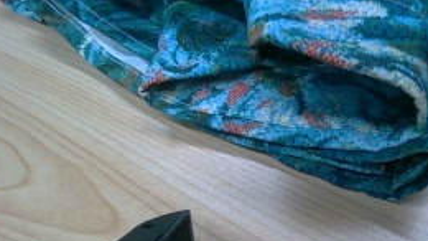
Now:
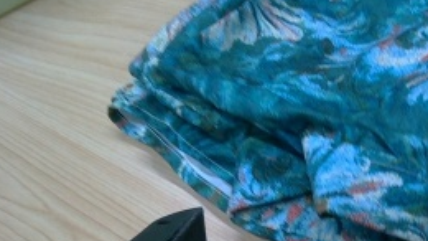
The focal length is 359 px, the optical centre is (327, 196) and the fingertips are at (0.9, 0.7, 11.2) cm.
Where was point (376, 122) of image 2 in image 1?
out of view
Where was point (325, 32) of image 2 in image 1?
out of view
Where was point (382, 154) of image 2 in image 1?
out of view
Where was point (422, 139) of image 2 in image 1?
out of view
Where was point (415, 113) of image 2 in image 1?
out of view
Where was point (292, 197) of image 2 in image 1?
[235, 71]
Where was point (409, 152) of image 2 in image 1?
out of view
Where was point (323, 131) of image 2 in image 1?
out of view
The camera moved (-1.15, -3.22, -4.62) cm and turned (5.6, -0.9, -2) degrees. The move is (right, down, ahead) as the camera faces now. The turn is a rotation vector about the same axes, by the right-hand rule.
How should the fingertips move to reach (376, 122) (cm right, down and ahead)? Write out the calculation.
In image 1: out of view, so can't triangulate
Estimated depth ≈ 17.4 cm
Right of the camera = (x − centre x) × depth / focal length = (376 − 327) × 17.4 / 359 = 2.4 cm
Down from the camera = (y − centre y) × depth / focal length = (122 − 196) × 17.4 / 359 = -3.6 cm
From the fingertips = (right, down, depth) − fingertips = (2.4, -3.6, 17.4) − (0.9, 0.7, 11.2) = (1.5, -4.3, 6.2) cm
Is that point where the fingertips would close? no
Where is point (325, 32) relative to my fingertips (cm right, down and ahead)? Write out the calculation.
In image 1: out of view, so can't triangulate
Estimated depth ≈ 24.4 cm
Right of the camera = (x − centre x) × depth / focal length = (325 − 327) × 24.4 / 359 = -0.1 cm
Down from the camera = (y − centre y) × depth / focal length = (32 − 196) × 24.4 / 359 = -11.1 cm
From the fingertips = (right, down, depth) − fingertips = (-0.1, -11.1, 24.4) − (0.9, 0.7, 11.2) = (-1.0, -11.8, 13.2) cm
Is that point where the fingertips would close? no
